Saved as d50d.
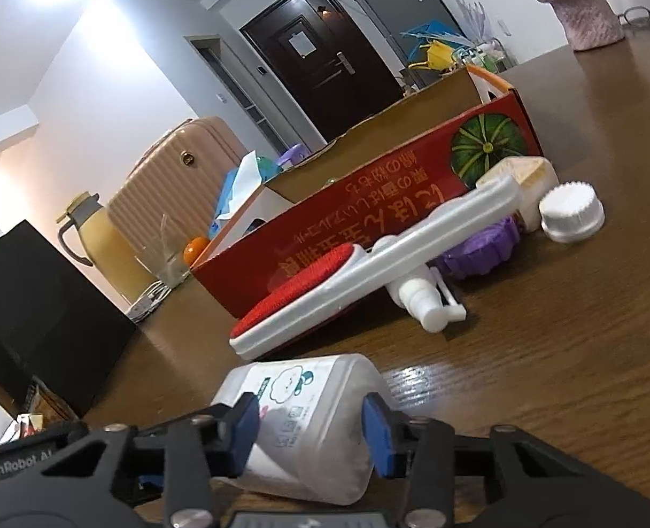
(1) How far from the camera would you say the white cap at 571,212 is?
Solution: 18.7 centimeters.
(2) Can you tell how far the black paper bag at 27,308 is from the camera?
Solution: 51.5 centimeters.
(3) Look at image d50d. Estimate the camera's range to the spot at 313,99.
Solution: 468.1 centimeters.
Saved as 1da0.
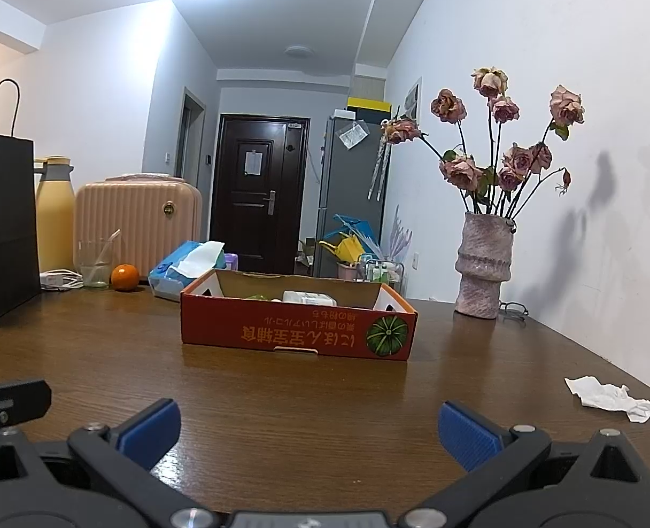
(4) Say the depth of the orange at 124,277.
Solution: 77.3 centimeters.
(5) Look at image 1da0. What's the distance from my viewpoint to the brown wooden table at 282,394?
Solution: 41.2 centimeters.
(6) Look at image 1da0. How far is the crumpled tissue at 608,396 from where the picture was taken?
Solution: 43.8 centimeters.
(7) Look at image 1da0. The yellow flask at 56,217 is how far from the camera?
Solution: 82.8 centimeters.
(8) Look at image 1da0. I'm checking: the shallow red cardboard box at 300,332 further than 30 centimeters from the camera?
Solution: Yep.
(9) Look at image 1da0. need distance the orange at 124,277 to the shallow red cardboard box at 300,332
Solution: 46.7 centimeters.
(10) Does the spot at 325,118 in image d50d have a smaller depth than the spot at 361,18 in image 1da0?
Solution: Nope.
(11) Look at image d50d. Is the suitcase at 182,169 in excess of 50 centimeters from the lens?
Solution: Yep.
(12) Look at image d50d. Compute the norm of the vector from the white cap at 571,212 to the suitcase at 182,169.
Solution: 66.6 centimeters.
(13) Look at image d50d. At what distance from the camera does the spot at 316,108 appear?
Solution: 473.3 centimeters.
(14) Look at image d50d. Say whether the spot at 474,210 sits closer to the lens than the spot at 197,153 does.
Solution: Yep.
